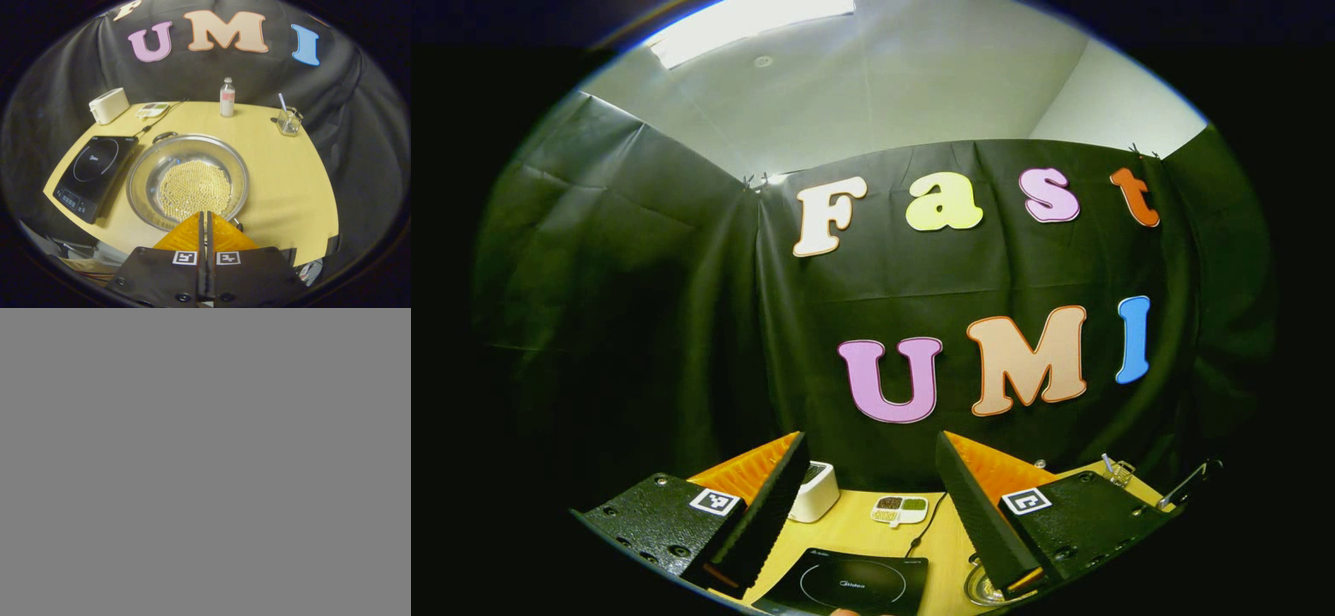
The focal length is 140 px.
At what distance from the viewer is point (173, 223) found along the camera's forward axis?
24.8 centimetres

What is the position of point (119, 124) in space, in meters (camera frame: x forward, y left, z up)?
(0.613, 0.455, 0.185)

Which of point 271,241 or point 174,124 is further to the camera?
point 174,124

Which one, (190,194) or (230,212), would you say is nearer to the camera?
(230,212)

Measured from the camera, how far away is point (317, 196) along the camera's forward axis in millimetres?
288

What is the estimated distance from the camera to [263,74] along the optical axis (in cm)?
55.3

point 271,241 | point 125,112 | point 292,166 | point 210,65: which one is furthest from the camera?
point 125,112

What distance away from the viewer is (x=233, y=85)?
2.115 feet

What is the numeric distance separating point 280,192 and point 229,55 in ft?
2.254

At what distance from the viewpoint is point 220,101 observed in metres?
0.578

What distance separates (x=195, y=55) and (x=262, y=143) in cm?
58.0

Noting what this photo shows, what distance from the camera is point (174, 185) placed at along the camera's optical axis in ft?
1.122

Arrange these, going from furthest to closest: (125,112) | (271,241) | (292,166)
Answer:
(125,112) → (292,166) → (271,241)

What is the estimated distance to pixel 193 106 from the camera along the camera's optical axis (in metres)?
0.713

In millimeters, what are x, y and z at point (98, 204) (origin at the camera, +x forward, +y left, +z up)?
(244, 267, -140)

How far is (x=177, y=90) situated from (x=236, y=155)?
0.613 m

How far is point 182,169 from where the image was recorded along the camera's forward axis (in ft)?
1.244

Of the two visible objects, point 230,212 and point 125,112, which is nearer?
point 230,212

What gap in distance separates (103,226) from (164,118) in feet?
1.888

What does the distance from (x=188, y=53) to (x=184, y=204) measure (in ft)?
2.433

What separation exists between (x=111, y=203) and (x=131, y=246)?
148 mm

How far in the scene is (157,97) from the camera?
74.3 centimetres

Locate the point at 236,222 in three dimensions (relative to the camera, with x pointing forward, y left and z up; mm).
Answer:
(265, -70, -171)
